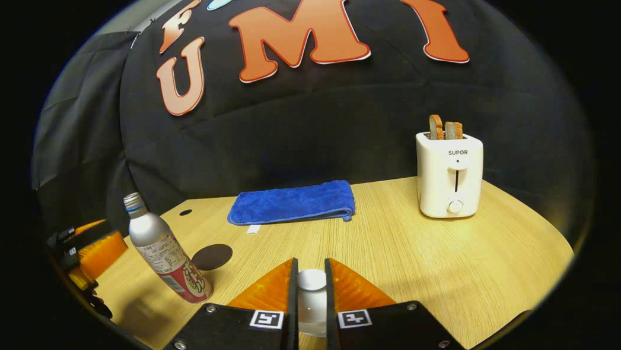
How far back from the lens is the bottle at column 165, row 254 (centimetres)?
15.4 cm

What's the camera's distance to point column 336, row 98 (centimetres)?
45.4 cm

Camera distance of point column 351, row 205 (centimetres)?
41.2 cm

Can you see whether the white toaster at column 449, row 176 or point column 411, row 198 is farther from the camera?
point column 411, row 198

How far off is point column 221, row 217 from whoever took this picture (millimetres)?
506 mm

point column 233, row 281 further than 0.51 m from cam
nope

